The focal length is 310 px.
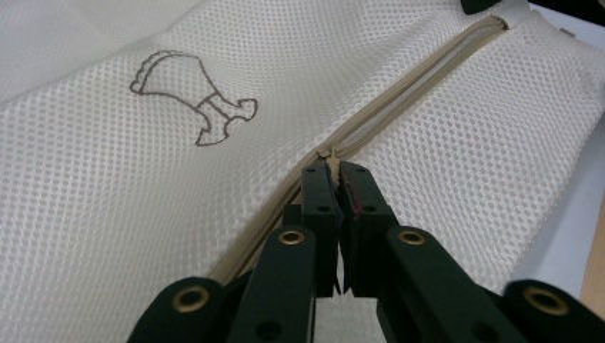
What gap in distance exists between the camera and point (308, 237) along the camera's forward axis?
2.77 inches

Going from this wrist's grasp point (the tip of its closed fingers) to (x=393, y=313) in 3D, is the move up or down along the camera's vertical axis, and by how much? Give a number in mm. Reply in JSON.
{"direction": "down", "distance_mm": 24}

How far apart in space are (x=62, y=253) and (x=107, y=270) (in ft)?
0.075

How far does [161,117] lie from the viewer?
187 millimetres

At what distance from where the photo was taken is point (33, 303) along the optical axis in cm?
12.0

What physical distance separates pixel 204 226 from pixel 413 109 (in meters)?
0.114

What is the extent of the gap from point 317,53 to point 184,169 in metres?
0.118

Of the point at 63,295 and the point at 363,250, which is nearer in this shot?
the point at 363,250

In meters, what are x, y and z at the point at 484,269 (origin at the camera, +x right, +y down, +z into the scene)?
(0.075, 0.040, 0.126)

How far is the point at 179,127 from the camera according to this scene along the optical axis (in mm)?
189

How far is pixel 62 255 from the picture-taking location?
139 millimetres

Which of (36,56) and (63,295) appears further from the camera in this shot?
(36,56)

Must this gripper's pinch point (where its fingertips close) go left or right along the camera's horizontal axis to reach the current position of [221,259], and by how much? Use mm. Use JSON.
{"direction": "left", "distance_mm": 38}

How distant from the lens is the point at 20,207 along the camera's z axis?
0.140 meters

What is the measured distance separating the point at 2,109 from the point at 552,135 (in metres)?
0.285

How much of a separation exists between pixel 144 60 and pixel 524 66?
0.756 ft

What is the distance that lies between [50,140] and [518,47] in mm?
270

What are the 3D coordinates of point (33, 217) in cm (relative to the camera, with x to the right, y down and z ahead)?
(-12.4, 2.1, 14.1)

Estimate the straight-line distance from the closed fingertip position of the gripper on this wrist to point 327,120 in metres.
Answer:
0.043

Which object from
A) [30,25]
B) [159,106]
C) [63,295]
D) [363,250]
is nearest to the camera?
[363,250]

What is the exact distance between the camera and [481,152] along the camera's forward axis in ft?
0.499

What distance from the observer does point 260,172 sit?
126 mm

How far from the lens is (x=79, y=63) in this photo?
244 millimetres

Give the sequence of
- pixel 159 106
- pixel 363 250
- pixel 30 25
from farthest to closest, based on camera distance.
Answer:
1. pixel 30 25
2. pixel 159 106
3. pixel 363 250

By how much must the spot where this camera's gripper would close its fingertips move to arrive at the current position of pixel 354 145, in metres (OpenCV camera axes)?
(0.013, -0.019, 0.023)

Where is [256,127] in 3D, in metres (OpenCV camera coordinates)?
(-0.028, -0.026, 0.187)
